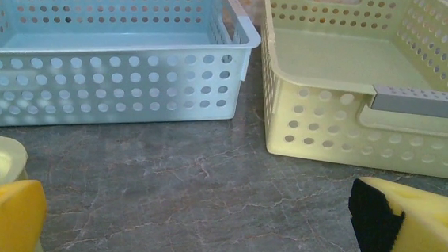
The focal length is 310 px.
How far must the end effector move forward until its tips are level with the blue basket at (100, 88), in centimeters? The blue basket at (100, 88): 15.7 centimeters.
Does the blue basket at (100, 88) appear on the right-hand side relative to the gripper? no
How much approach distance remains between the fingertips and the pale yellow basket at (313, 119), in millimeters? I'd say 124 millimeters.
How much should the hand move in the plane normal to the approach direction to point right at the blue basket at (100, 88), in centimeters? The gripper should go 7.8 centimeters left and 4.6 centimeters down.
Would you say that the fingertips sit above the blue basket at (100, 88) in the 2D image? No.
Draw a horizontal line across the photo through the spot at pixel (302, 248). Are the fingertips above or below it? In the photo, the fingertips are above the spot at pixel (302, 248).
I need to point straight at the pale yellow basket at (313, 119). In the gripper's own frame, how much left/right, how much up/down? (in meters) It's 0.087 meters right and 0.053 meters down.
